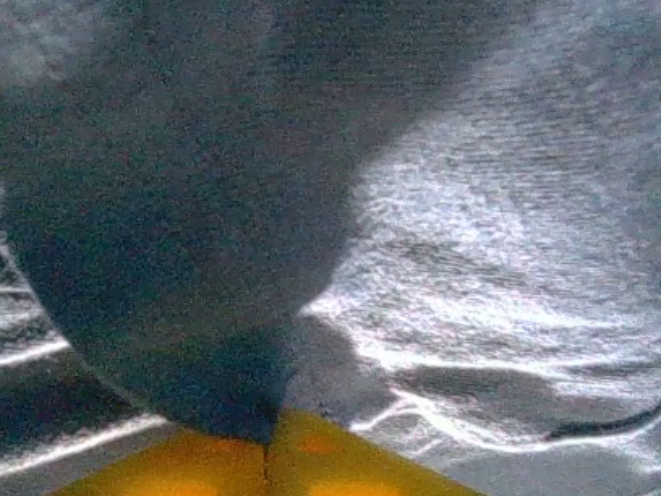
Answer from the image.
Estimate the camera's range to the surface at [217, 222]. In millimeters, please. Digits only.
73
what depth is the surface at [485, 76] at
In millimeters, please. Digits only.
75
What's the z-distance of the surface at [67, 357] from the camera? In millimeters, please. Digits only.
77
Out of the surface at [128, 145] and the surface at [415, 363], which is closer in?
surface at [128, 145]
